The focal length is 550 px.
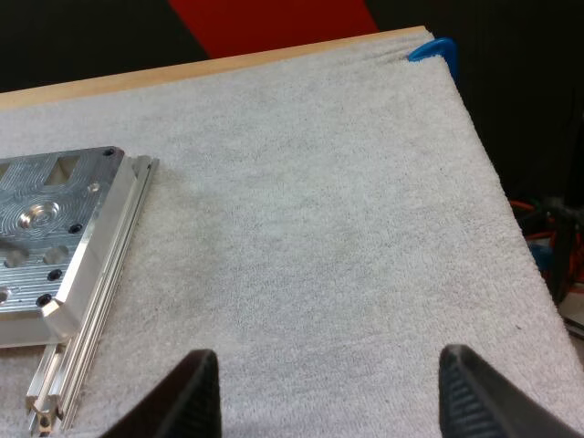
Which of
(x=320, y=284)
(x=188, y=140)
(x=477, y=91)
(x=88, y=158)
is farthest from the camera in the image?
(x=477, y=91)

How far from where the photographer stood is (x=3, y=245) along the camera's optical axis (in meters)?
0.42

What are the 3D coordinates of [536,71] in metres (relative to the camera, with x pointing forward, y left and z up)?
(1.088, -0.461, 0.304)

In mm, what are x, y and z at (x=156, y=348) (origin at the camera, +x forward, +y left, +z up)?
(399, 102, -86)

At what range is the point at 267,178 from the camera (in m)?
0.52

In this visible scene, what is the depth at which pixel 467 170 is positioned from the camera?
49.1cm

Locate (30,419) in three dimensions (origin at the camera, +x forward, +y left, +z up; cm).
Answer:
(36.0, 17.3, -12.4)

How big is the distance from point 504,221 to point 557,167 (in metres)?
0.93

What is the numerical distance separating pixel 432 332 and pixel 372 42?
42.0 cm

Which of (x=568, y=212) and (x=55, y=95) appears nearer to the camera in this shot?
(x=55, y=95)

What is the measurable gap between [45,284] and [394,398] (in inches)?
9.59

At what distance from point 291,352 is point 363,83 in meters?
0.35

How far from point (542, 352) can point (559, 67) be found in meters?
0.90

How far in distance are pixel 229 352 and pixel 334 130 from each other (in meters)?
0.27

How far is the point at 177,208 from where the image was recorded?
508 mm

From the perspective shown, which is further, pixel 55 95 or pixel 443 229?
pixel 55 95

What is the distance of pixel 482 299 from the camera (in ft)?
1.28

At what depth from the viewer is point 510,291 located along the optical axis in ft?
1.29

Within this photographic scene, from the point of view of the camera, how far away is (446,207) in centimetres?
46.2

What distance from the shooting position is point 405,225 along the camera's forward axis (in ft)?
1.48

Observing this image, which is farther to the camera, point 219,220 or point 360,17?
point 360,17

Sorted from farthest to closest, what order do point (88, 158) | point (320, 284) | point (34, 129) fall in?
point (34, 129), point (88, 158), point (320, 284)

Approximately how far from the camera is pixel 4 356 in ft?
1.35
